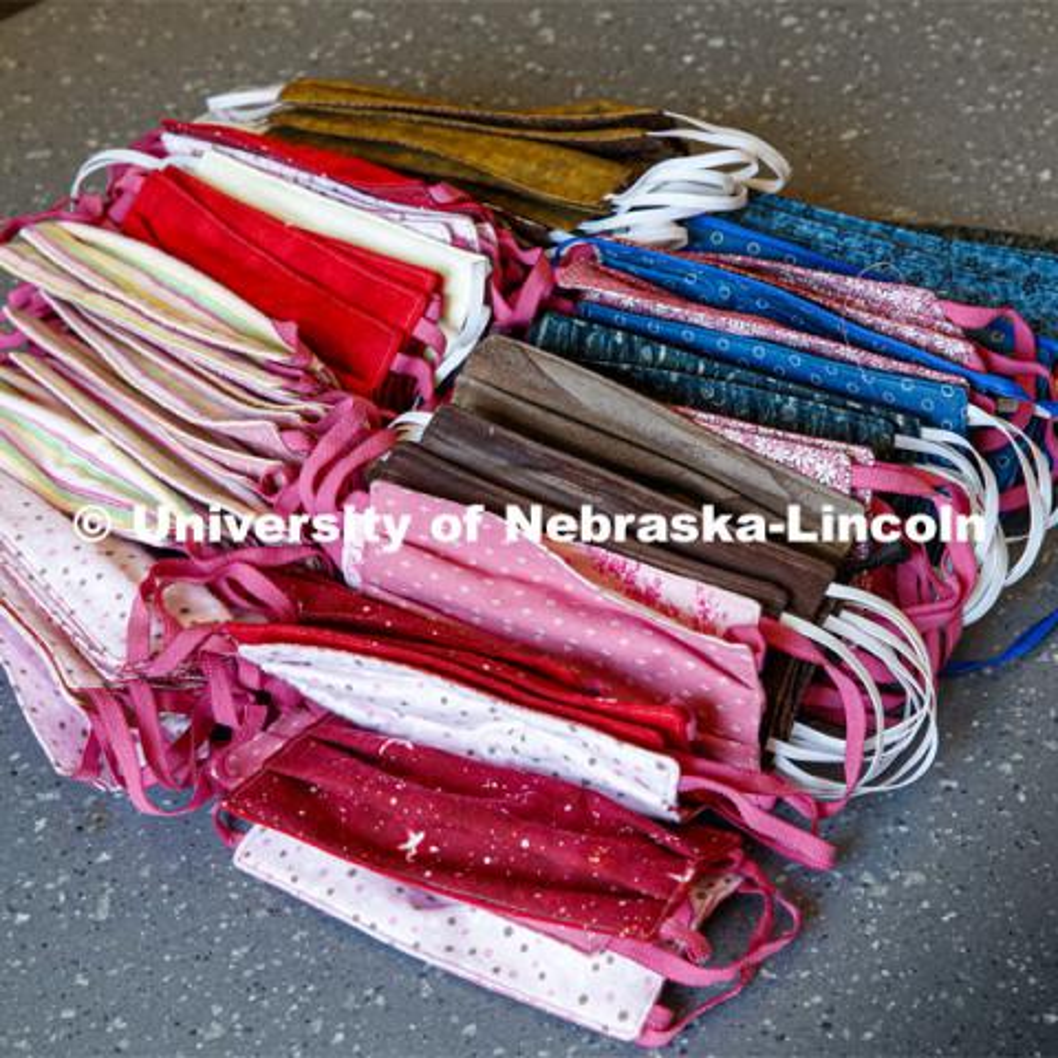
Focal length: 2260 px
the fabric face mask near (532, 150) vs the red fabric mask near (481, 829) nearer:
The red fabric mask.
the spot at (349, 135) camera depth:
104 cm.
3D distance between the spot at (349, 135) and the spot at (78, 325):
15 cm.
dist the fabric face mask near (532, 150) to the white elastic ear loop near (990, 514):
27 cm.
